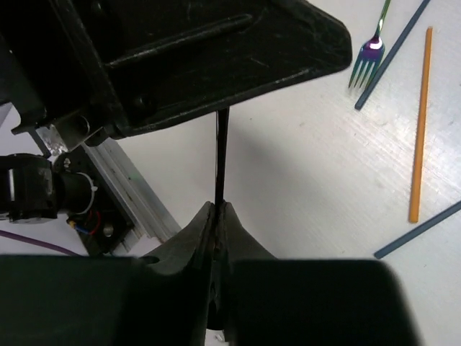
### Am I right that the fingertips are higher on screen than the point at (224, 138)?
no

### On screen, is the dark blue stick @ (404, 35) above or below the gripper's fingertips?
above

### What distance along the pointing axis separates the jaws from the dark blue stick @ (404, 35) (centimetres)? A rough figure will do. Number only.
21

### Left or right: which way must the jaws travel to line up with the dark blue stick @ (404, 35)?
right

